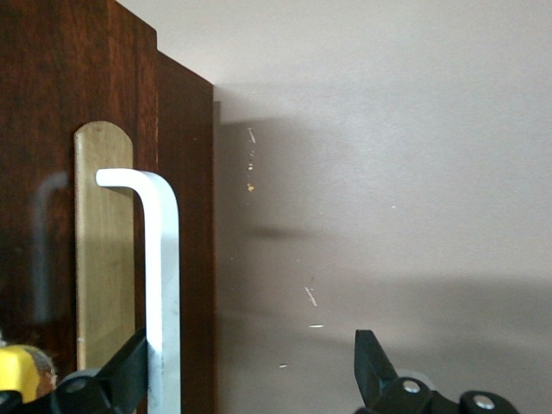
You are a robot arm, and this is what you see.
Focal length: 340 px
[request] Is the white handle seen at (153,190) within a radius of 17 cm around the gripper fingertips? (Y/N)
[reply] Y
